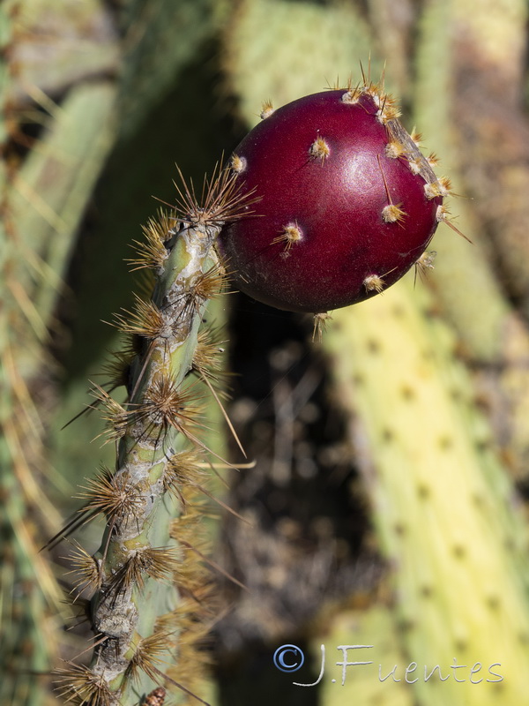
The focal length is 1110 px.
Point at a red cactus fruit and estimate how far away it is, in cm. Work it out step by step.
Location: (331, 201)
Endpoints: (268, 304), (393, 101)
Size in pixels = √((393 - 268)² + (304 - 101)²) = 238 px
Actual size ≈ 4.9 cm
Depth = focal length × actual size / size in pixels = 1110 × 4.9 / 238 = 22.9 cm
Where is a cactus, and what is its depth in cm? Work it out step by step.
Location: (152, 459)
Endpoints: (117, 702), (192, 190)
Size in pixels = √((192 - 117)² + (702 - 190)²) = 517 px
Actual size ≈ 11.2 cm
Depth = focal length × actual size / size in pixels = 1110 × 11.2 / 517 = 24.0 cm
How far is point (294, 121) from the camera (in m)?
0.232
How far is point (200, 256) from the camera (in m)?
0.234
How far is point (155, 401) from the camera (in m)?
0.234
